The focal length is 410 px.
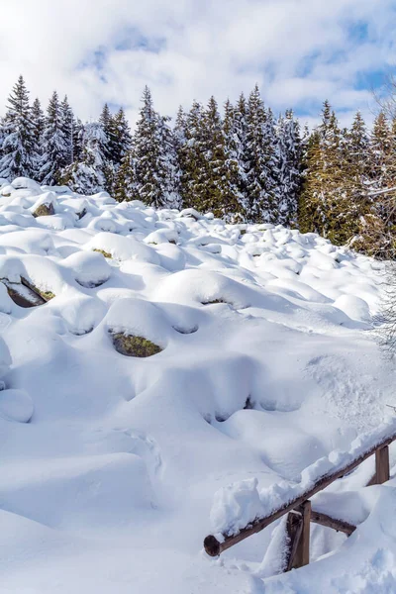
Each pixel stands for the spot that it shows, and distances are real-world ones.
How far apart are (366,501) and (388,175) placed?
10.2 feet

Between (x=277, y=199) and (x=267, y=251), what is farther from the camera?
(x=277, y=199)

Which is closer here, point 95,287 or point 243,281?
point 95,287

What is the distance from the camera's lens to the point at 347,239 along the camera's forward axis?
25422mm

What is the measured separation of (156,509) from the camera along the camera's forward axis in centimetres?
372

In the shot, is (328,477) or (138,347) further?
(138,347)

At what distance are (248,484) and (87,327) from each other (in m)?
5.05

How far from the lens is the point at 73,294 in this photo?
7.83 m

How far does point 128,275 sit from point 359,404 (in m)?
5.60

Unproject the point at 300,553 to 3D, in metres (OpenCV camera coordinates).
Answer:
(0.70, 1.75, 2.77)

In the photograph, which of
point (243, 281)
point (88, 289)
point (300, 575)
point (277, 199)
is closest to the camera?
point (300, 575)

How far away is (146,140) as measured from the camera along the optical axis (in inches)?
1115

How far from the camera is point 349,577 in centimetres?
254

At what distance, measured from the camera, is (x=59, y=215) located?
47.1ft

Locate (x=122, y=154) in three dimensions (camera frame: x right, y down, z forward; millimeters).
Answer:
(-6412, -12027, 34469)

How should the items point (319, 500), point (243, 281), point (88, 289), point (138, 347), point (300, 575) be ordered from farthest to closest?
1. point (243, 281)
2. point (88, 289)
3. point (138, 347)
4. point (319, 500)
5. point (300, 575)

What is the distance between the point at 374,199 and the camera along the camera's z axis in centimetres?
488

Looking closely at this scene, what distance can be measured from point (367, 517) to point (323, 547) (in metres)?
0.53

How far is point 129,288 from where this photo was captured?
8.68 m

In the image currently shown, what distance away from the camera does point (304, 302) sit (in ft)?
32.3

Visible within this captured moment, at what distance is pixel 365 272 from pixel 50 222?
12.2 meters

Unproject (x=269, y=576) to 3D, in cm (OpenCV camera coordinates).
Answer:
(45, 177, 258)

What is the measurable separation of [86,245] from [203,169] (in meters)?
20.1
